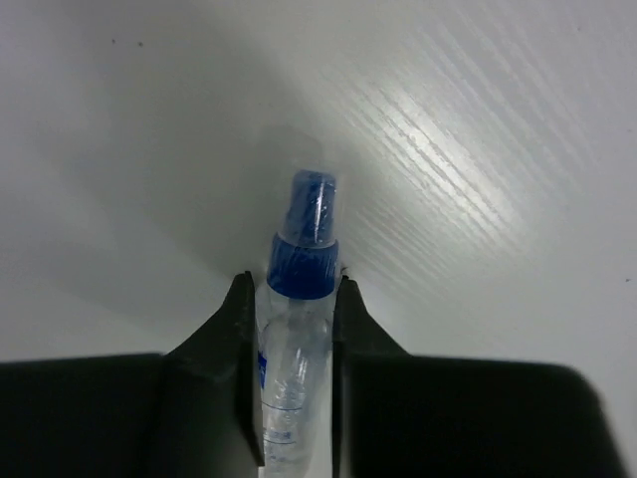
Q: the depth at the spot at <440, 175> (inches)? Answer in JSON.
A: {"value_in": 5.4}
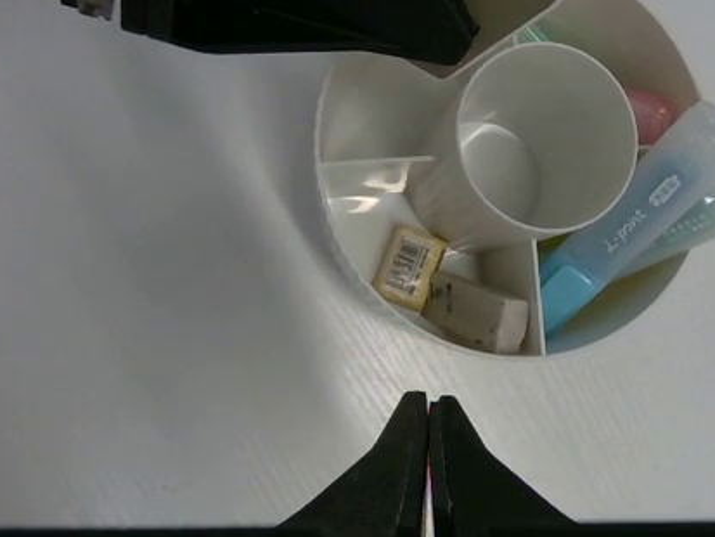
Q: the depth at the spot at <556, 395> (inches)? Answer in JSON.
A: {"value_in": 13.0}
